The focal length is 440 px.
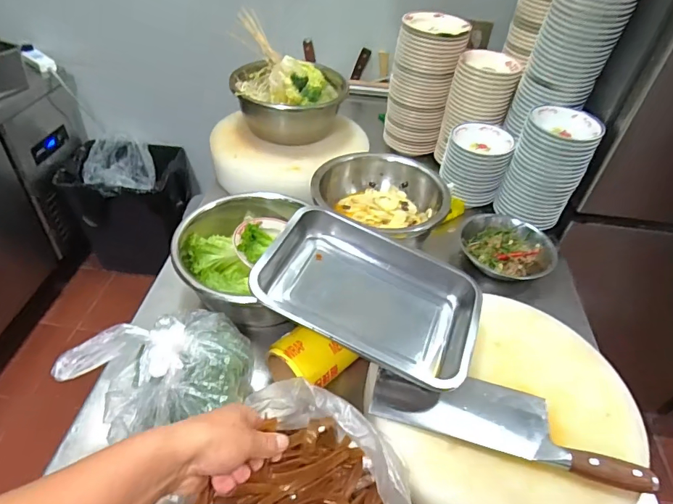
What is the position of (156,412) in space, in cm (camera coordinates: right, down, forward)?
(-20.3, 18.0, 49.1)

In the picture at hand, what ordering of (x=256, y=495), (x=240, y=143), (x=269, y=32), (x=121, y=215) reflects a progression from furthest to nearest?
1. (x=121, y=215)
2. (x=269, y=32)
3. (x=240, y=143)
4. (x=256, y=495)

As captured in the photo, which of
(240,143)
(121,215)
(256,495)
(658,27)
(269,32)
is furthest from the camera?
(121,215)

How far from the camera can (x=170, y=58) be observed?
4.577 ft

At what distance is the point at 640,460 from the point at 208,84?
141.9cm

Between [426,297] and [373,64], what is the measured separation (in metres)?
0.857

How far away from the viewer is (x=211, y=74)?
4.607ft

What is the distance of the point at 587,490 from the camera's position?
0.520 m

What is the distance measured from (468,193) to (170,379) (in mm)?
693

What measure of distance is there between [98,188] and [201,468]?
4.211 feet

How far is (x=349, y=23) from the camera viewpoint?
1248mm

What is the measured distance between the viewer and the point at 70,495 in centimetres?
27.3

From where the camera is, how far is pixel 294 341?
0.611 m

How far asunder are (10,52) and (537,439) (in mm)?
1497

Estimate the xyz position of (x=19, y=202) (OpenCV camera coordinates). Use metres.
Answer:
(-0.939, -0.146, 1.304)

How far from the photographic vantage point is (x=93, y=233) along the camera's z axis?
4.935 feet

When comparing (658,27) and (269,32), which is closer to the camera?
(658,27)

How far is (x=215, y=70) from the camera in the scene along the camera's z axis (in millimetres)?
1396

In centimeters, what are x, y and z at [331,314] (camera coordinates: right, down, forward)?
(-0.8, 8.9, 62.8)

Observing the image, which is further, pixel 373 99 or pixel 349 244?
pixel 373 99

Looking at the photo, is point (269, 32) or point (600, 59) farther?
point (269, 32)

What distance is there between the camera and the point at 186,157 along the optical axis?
156.4cm

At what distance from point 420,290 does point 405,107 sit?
523 mm
